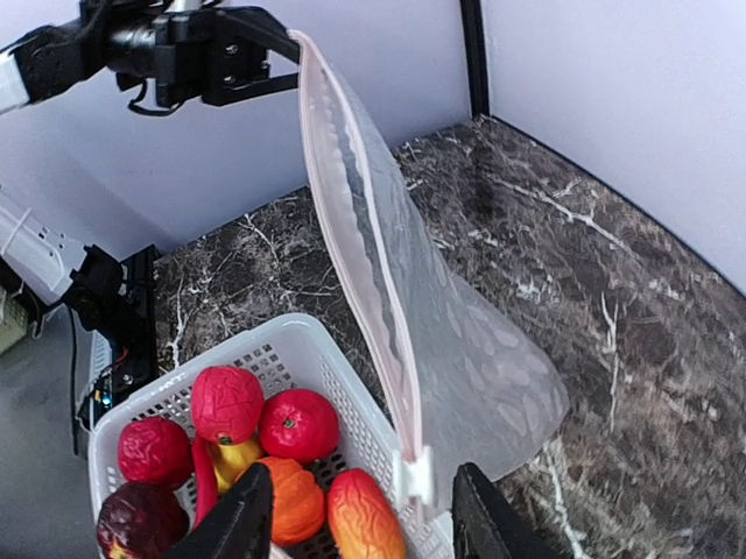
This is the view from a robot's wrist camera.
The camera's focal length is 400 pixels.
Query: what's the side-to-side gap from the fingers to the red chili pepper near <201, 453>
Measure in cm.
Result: Taken left-right from the claw, the red chili pepper near <201, 453> is located 13.9 centimetres to the left.
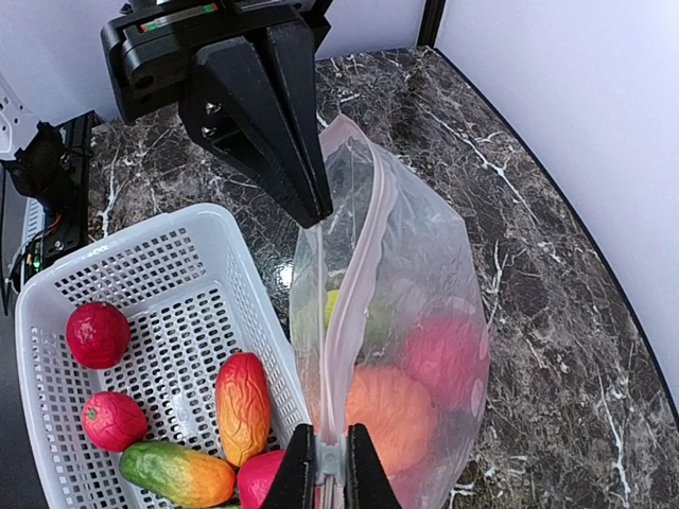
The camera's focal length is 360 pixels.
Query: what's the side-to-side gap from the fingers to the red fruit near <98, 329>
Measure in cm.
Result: Taken left-right from the claw, the red fruit near <98, 329> is located 23.1 centimetres to the left.
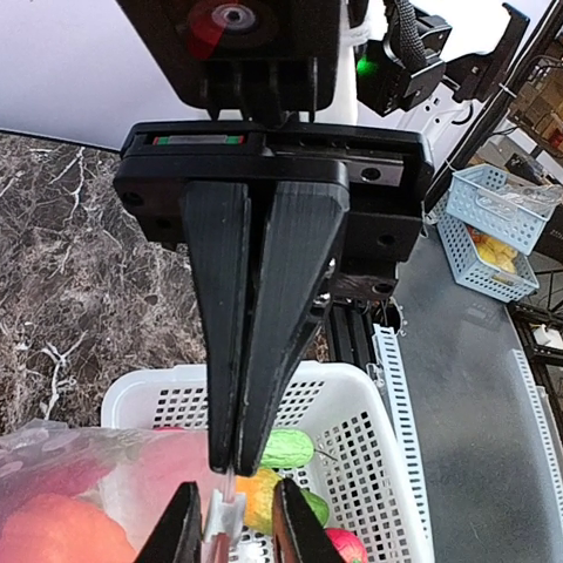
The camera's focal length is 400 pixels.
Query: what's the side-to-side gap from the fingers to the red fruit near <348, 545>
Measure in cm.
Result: Taken left-right from the claw, the red fruit near <348, 545> is located 10.6 centimetres to the right.
